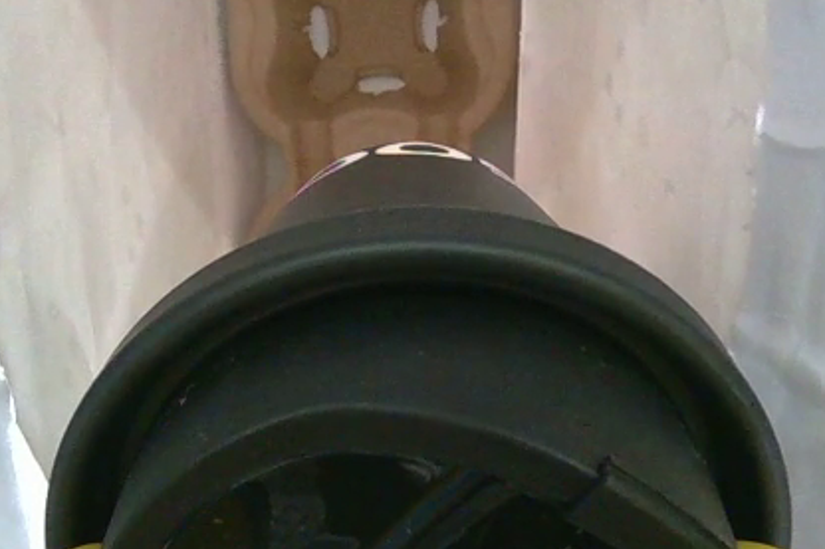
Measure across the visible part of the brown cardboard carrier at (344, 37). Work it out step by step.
True size ~ 11.0 cm
Edge pixels: (227, 56), (517, 11)
Size in pixels = sqrt((517 - 227)**2 + (56 - 11)**2) = 293 px
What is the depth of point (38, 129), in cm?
16.1
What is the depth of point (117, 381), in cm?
7.9
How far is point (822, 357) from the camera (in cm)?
11.4
